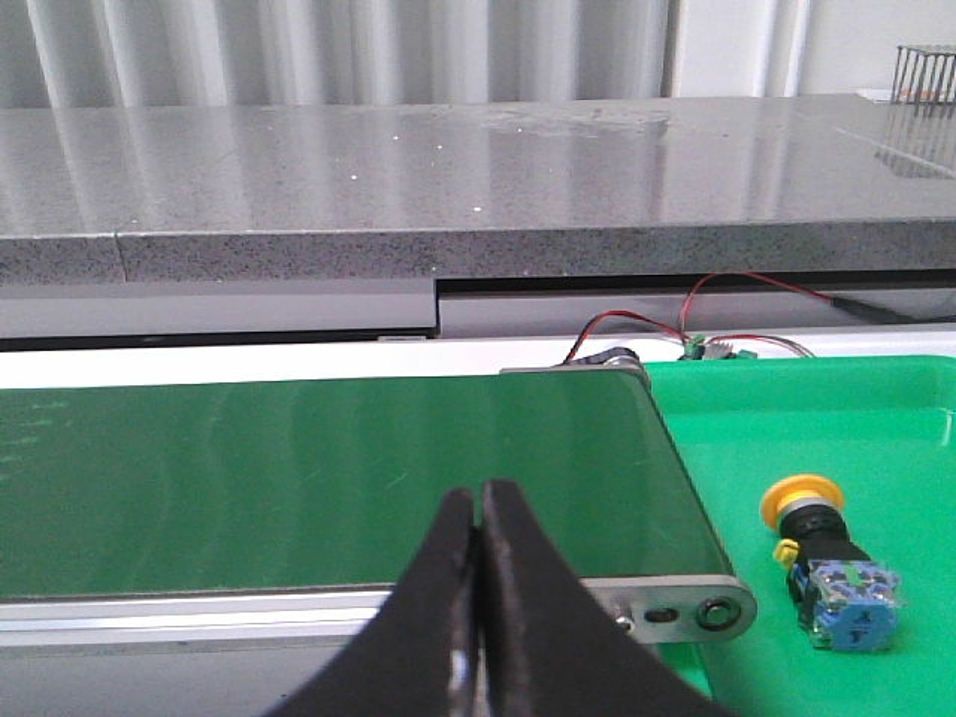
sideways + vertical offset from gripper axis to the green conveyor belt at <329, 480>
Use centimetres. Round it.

7 centimetres left, 9 centimetres down

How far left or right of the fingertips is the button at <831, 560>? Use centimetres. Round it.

15 centimetres right

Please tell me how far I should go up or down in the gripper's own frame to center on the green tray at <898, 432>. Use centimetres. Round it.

14 centimetres down

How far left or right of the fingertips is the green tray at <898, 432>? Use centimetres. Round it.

25 centimetres right

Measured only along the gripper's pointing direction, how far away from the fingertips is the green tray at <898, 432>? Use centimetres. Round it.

~31 centimetres

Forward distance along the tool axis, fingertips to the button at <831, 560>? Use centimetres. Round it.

~17 centimetres

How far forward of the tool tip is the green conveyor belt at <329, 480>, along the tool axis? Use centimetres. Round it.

~17 centimetres

